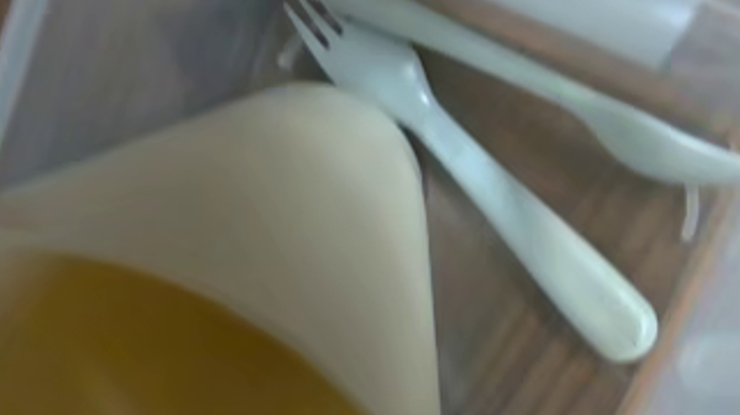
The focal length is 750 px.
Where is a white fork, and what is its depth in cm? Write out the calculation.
Pixel: (370, 61)
Opposite edges: (312, 3), (648, 348)
Apparent size = √((648 - 312)² + (348 - 3)²) = 482 px
True size ≈ 15.3 cm
Distance = focal length × true size / apparent size = 750 × 15.3 / 482 = 23.8 cm
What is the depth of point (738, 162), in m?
0.208
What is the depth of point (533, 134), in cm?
24.1
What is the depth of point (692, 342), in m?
0.244
